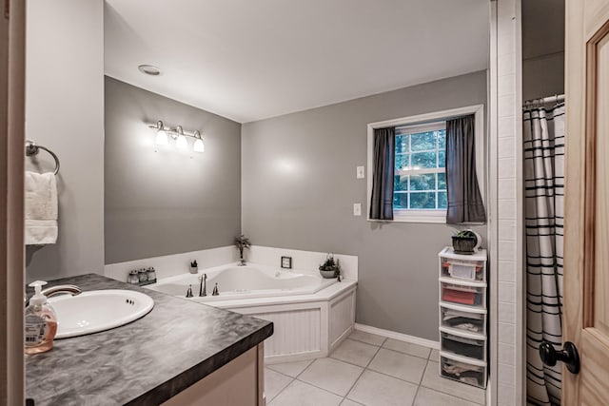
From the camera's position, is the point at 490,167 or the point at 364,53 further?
the point at 364,53

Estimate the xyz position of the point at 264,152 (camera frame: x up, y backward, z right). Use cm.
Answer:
(66, -382, -53)

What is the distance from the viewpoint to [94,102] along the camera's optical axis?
1.63m

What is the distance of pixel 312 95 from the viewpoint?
3.08 meters

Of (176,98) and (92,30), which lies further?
(176,98)

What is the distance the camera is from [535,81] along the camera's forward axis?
6.91 ft

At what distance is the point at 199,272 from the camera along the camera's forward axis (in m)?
3.36

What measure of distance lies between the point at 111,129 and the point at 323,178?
83.6 inches

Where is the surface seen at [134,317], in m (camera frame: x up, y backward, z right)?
(-0.40, -1.00, -0.59)

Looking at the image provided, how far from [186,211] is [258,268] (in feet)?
3.60

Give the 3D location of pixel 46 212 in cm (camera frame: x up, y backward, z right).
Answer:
(-5, -137, -122)

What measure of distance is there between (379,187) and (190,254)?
2.22m

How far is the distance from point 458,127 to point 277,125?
208 centimetres

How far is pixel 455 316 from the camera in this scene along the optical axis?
224cm

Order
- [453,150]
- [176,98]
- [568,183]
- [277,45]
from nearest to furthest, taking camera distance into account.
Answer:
[568,183] → [277,45] → [453,150] → [176,98]

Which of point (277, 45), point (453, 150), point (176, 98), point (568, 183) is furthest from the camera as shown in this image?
point (176, 98)

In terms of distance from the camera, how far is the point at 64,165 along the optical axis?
1506mm

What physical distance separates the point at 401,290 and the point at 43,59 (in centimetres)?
308

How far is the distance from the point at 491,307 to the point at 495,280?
0.53 feet

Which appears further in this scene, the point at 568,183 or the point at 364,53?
the point at 364,53

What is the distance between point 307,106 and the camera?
338 centimetres

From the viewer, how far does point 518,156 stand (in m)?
1.52

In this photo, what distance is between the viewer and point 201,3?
1.72 m
